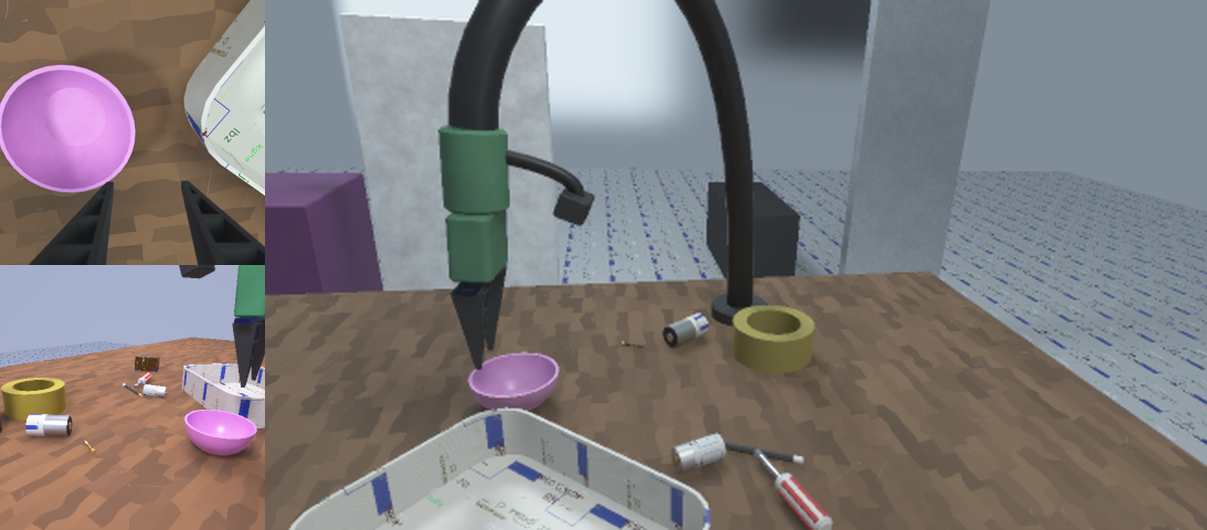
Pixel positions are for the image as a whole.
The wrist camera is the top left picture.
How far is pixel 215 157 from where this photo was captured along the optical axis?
0.20 meters

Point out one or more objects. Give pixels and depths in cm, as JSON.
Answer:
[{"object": "bowl", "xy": [65, 128], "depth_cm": 24.6}]

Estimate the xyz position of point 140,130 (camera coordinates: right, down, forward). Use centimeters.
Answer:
(0.7, -0.2, 25.4)

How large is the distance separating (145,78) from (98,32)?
50mm

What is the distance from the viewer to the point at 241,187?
0.916ft

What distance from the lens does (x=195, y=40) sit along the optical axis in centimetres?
22.8

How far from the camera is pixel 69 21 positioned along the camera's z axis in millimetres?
220

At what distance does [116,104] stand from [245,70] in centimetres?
10.8

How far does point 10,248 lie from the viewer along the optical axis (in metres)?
0.29

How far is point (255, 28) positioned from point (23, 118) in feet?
0.58

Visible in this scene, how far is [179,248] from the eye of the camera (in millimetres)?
303

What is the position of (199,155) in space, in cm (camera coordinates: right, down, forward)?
(6.0, 2.1, 26.5)

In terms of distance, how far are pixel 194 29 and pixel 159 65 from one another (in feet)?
0.12

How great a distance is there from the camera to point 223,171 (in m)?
0.27

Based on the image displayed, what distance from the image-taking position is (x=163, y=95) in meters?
0.24
